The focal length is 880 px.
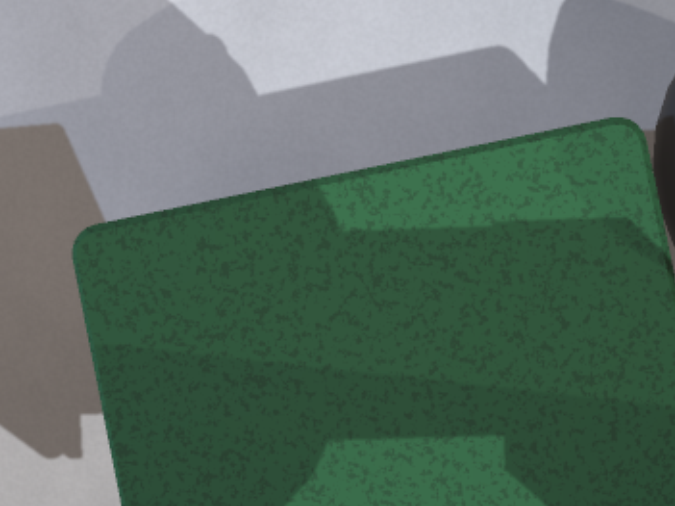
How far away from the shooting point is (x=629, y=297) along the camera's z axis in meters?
0.10

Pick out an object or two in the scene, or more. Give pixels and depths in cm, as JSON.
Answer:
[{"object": "sponge", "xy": [410, 404], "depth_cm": 10.8}]

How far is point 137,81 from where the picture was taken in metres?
0.14

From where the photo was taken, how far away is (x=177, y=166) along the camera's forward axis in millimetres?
145

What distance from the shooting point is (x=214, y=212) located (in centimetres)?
11.0

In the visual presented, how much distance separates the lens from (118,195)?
0.481ft
